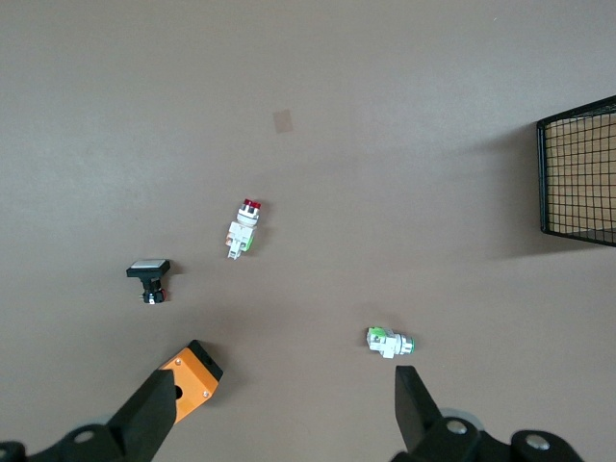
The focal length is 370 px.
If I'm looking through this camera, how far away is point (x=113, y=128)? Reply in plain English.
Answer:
The depth of point (x=113, y=128) is 52.5cm.
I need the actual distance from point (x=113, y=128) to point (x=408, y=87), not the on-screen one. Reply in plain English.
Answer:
The vector from point (x=113, y=128) to point (x=408, y=87) has a length of 41.7cm.
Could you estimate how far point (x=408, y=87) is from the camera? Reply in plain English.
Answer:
The camera sees point (x=408, y=87) at a depth of 50.8cm.
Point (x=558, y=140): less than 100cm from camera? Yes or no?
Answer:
Yes.
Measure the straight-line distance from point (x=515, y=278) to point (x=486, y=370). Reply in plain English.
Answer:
A string stretched from point (x=515, y=278) to point (x=486, y=370) would measure 14.6cm.
